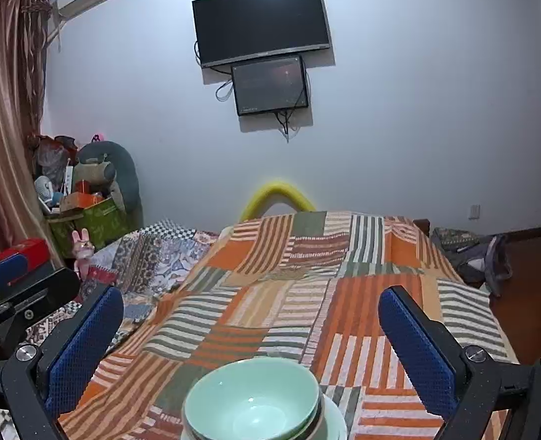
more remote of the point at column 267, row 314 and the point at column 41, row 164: the point at column 41, row 164
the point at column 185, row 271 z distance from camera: 1.021 m
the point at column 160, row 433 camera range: 0.330 m
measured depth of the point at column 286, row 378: 0.325 m
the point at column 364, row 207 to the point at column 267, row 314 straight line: 1.337 m
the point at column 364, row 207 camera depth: 1.760 m
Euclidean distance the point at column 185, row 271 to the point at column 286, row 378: 0.763 m
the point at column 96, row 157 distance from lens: 1.751 m
